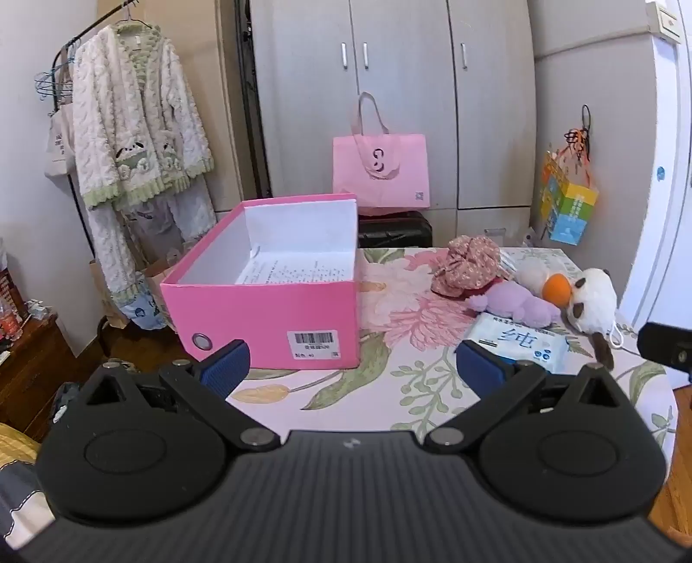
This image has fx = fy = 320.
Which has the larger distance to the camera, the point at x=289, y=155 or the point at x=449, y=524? Probably the point at x=289, y=155.
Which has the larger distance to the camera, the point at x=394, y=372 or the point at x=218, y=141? Probably the point at x=218, y=141.
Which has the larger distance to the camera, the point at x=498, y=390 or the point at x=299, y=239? Probably the point at x=299, y=239.
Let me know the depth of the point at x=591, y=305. That's 312 millimeters.
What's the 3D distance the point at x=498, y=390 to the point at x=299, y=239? ~516 millimeters
